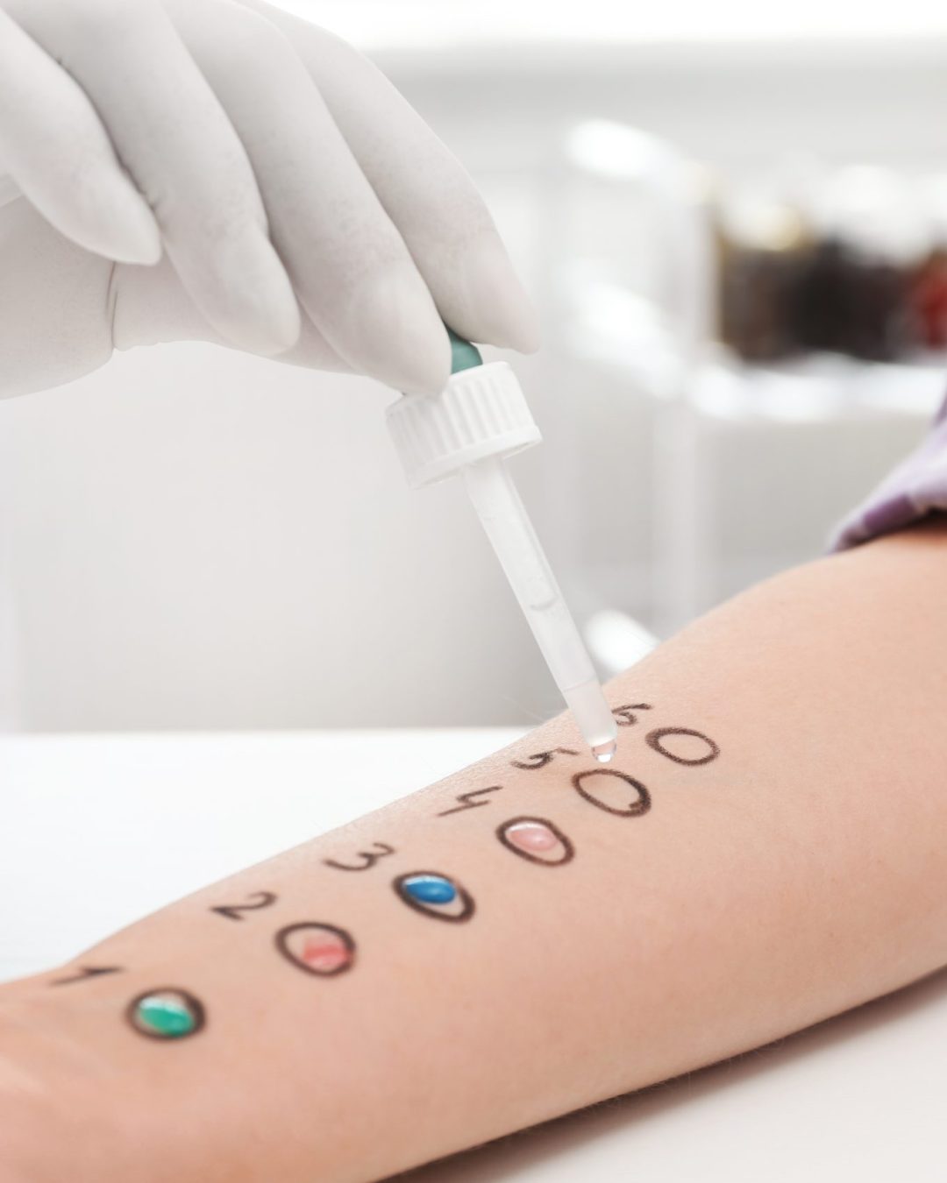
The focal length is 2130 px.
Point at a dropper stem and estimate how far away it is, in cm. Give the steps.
Location: (541, 600)
Edge pixels: (480, 463), (609, 756)
Apparent size = √((609 − 480)² + (756 − 463)²) = 320 px
Actual size ≈ 4.9 cm
Depth = focal length × actual size / apparent size = 2130 × 4.9 / 320 = 32.6 cm
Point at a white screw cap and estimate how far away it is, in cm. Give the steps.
Location: (460, 423)
Edge pixels: (395, 449), (524, 398)
Apparent size = √((524 − 395)² + (449 − 398)²) = 139 px
Actual size ≈ 2.0 cm
Depth = focal length × actual size / apparent size = 2130 × 2.0 / 139 = 30.6 cm
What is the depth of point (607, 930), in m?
0.292
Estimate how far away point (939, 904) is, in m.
0.322
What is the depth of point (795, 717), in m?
0.343
